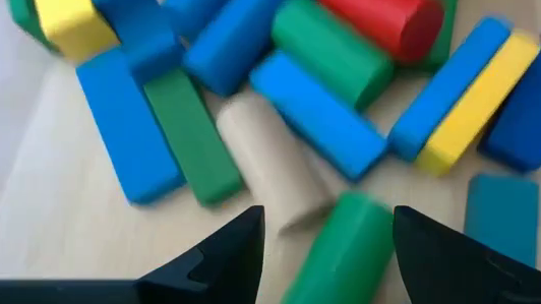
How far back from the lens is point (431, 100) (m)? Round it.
0.14 m.
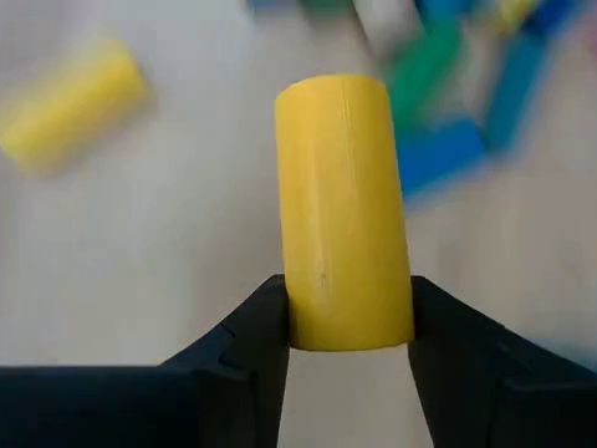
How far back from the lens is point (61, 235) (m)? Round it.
0.21 m.
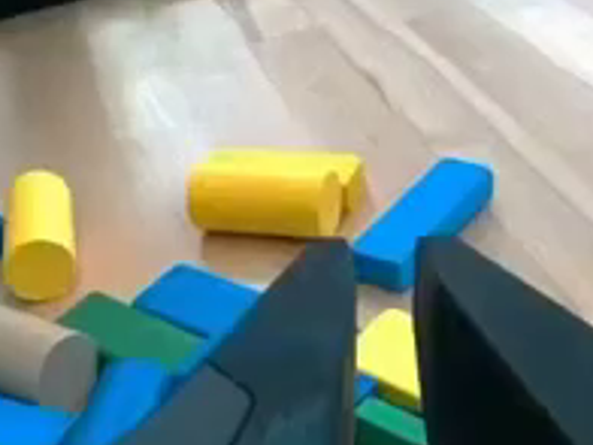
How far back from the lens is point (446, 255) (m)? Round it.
0.10 m.
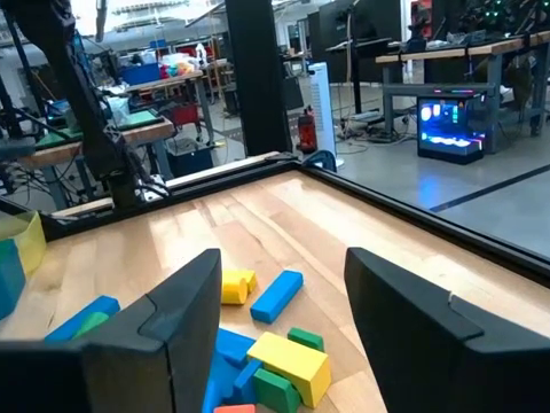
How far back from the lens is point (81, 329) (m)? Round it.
0.37 m.
